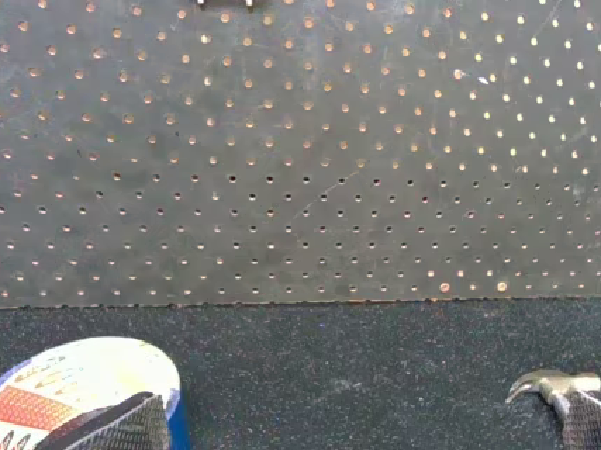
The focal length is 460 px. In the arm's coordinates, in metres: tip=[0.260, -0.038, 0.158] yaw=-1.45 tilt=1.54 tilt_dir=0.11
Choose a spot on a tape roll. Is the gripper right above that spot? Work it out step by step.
Tape roll: pixel (61, 401)
Spot straight below the gripper: below the picture
Gap right in the picture ≈ -0.161 m
Gap up in the picture ≈ 0.105 m
Picture right, in the arm's axes = (cos(yaw), sin(yaw)) = (cos(-1.45), sin(-1.45)) = (0.121, -0.993)
Picture up, in the arm's axes = (-sin(yaw), cos(yaw)) = (0.993, 0.121)
Move = gap right · picture right + gap up · picture up = -0.161 · (0.121, -0.993) + 0.105 · (0.993, 0.121) = (0.085, 0.173) m
New position = tip + move = (0.260, -0.038) + (0.085, 0.173) = (0.345, 0.135) m
Distance to move = √(0.085² + 0.173²) = 0.193 m
Lined up (within 0.02 m)? 0.193 ≥ 0.02, so no
